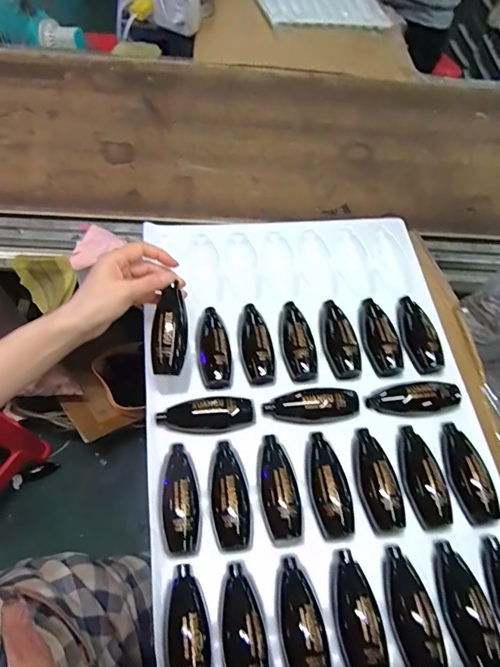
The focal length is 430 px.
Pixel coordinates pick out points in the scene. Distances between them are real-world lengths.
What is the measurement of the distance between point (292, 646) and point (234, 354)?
0.952 ft

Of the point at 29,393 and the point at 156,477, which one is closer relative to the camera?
the point at 156,477

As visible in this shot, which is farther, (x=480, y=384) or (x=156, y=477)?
(x=480, y=384)

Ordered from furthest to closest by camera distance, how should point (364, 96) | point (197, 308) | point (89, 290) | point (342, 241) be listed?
point (364, 96) > point (342, 241) > point (197, 308) > point (89, 290)

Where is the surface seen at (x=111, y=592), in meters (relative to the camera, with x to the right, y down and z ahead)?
(-0.178, 0.332, 0.516)

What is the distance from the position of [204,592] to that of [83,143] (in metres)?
0.741

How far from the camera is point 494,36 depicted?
2.230m

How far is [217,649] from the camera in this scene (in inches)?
14.02

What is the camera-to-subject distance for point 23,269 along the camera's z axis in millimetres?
666

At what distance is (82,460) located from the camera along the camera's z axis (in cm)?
123.6

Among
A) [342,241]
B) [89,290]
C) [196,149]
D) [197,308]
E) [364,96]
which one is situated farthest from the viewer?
[364,96]

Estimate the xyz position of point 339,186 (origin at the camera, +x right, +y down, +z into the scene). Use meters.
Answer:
(0.154, -0.258, 0.786)

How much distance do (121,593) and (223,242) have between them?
1.586 ft

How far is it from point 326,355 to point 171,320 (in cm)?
19.4

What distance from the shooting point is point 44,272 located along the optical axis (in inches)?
26.63

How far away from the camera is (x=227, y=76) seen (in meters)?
0.909

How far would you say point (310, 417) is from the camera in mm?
475

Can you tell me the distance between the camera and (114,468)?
1.243 meters

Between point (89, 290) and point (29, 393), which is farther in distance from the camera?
point (29, 393)

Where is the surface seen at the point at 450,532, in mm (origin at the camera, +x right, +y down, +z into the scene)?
(197, 198, 433)

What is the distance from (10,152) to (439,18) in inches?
50.31

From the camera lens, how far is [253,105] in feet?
2.892

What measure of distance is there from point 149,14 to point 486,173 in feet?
2.495
